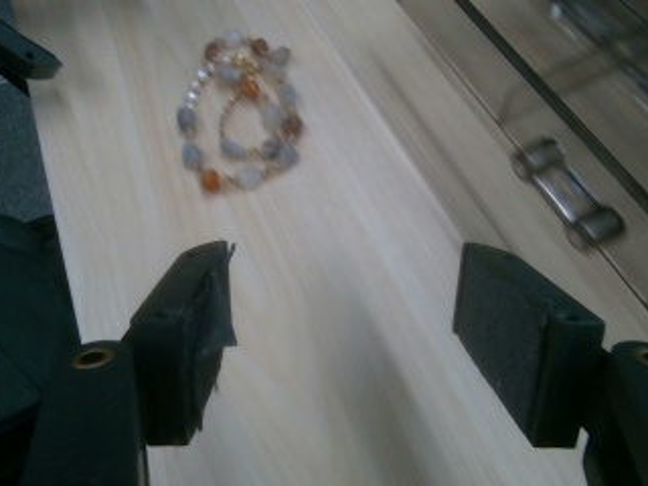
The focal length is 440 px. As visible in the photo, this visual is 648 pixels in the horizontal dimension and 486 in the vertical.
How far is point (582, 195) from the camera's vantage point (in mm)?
123

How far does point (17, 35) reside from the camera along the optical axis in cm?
16.5

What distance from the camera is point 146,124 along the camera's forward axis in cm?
19.1

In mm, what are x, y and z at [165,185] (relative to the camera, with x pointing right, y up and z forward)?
(-65, 24, 178)

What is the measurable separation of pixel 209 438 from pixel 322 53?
169 mm

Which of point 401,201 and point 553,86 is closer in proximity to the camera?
point 401,201

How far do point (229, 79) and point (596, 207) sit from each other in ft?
0.508

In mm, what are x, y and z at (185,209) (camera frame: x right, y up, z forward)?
(-55, 13, 173)

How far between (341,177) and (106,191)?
0.097 metres

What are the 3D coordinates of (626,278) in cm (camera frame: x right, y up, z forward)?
(10.6, -1.2, 15.8)

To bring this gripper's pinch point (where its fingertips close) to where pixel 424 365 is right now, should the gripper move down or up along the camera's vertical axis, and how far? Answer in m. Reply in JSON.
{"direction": "down", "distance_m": 0.032}

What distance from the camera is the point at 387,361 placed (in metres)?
0.146

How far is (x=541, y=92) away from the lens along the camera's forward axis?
0.632ft

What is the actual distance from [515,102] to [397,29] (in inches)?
2.56

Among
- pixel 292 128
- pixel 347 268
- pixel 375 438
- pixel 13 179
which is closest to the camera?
pixel 375 438

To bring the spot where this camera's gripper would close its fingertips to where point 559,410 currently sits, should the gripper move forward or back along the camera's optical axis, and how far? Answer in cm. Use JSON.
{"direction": "back", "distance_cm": 4.0}

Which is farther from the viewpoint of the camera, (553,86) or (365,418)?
(553,86)

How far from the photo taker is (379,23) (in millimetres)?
212

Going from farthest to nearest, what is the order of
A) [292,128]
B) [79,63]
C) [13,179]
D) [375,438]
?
[13,179], [79,63], [292,128], [375,438]

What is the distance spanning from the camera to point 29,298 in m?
0.230

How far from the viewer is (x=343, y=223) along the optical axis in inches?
6.62

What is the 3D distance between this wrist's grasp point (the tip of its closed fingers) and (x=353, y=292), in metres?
0.045

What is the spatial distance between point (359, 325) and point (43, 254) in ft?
0.683

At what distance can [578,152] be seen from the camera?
0.179 m

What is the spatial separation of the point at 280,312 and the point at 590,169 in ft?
0.436

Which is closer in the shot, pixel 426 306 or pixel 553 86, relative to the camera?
pixel 426 306

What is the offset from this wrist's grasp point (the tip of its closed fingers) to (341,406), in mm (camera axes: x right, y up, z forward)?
(2, -43, 28)
